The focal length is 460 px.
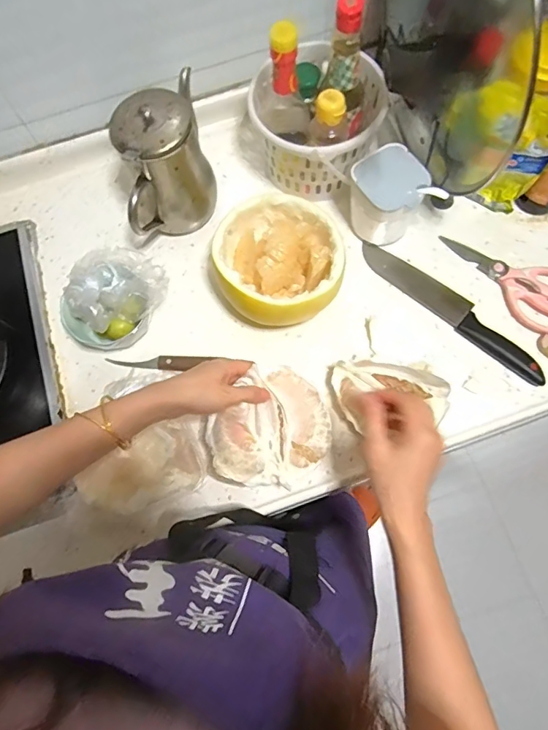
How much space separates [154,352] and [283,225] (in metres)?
0.238

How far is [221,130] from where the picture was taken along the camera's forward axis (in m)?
0.708

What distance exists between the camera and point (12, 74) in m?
0.583

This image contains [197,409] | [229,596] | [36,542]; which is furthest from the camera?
[36,542]

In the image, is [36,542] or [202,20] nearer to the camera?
[36,542]

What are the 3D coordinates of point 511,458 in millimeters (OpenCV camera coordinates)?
(743, 294, 1452)

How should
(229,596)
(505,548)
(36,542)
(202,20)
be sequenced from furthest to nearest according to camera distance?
(505,548) → (202,20) → (36,542) → (229,596)

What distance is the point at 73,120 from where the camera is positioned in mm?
657

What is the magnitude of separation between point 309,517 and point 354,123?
54.5 centimetres

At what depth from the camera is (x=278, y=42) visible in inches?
19.89

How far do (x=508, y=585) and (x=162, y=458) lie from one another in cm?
130.5

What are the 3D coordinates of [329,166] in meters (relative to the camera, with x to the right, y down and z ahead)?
(0.072, -0.255, 0.594)

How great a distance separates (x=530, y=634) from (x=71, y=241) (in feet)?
5.203

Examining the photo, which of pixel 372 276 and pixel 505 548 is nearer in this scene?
pixel 372 276

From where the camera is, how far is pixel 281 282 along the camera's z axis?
0.587m

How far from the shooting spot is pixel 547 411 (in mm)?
569

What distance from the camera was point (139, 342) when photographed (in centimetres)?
62.3

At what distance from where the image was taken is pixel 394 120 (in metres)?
0.645

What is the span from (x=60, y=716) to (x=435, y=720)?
0.280 meters

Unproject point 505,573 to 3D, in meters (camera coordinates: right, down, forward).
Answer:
(0.693, 0.624, 1.386)

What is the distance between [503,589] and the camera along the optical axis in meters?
1.392

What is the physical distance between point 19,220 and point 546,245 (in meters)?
0.757
